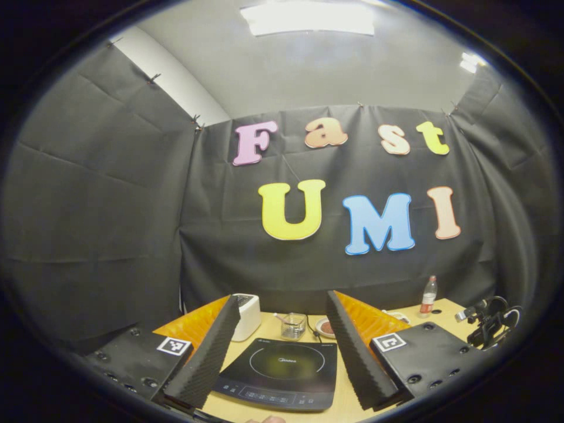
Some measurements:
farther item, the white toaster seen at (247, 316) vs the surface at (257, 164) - the surface at (257, 164)
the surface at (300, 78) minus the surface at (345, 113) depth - 676 mm
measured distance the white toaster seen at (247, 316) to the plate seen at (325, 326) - 326 mm
